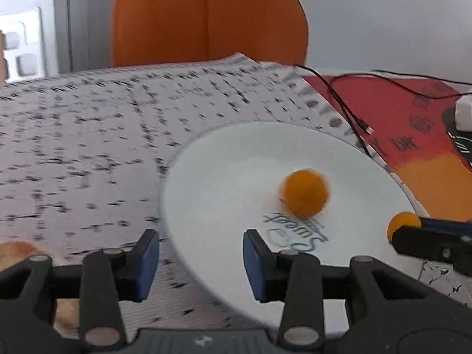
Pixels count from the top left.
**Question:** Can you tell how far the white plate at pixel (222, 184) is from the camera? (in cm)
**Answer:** 27.8 centimetres

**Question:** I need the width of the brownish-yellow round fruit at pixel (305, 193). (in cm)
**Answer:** 3.8 centimetres

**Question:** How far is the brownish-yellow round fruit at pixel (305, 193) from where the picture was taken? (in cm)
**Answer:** 25.5 centimetres

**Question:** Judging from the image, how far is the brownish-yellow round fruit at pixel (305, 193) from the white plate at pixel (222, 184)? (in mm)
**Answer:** 68 millimetres

